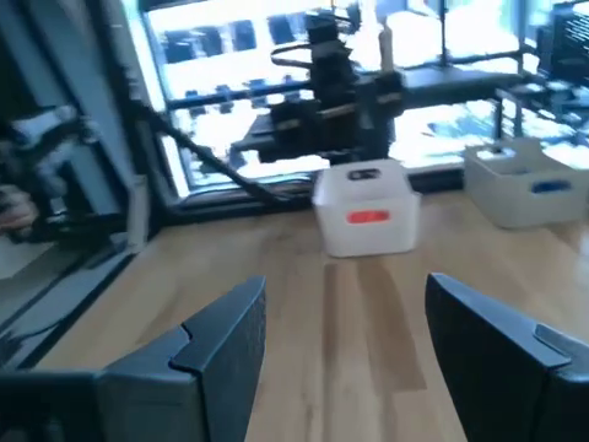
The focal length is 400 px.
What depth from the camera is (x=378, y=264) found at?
514 millimetres

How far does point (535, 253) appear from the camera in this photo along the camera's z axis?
475 millimetres

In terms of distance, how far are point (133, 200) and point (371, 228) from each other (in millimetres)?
438

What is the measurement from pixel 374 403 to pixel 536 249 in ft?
1.01

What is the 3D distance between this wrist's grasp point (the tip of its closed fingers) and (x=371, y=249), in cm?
43.7

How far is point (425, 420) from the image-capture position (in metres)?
0.29

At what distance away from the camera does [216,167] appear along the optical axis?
0.72m

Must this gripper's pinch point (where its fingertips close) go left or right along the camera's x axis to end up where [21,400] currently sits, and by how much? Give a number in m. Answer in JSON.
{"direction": "left", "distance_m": 0.040}

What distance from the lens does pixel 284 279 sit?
520 millimetres

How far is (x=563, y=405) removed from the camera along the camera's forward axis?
0.177 feet

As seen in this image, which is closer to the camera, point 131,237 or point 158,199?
point 131,237

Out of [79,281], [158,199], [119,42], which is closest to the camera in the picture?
[79,281]

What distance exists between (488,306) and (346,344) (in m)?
0.32

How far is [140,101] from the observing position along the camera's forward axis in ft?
2.25

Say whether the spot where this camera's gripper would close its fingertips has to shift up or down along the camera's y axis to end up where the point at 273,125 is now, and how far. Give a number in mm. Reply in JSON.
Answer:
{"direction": "up", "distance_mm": 148}

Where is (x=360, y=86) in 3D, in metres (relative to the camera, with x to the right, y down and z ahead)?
(0.088, -0.179, 0.525)

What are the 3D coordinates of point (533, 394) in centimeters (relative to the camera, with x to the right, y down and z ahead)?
(3.7, 2.7, 6.0)

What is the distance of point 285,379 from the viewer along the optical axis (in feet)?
1.17

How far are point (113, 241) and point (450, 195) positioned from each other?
0.62 metres

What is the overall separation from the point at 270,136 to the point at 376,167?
0.22 m

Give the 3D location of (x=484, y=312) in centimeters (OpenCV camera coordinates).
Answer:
(3.8, 1.8, 7.8)

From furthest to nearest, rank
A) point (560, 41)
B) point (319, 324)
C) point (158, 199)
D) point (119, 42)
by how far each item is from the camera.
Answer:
point (560, 41) → point (158, 199) → point (119, 42) → point (319, 324)

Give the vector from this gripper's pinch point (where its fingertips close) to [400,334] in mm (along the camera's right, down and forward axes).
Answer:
(88, 92, 275)

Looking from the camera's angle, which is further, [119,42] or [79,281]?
[119,42]

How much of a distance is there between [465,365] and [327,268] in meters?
0.45

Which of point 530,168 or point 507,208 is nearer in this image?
point 507,208

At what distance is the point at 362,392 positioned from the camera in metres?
0.33
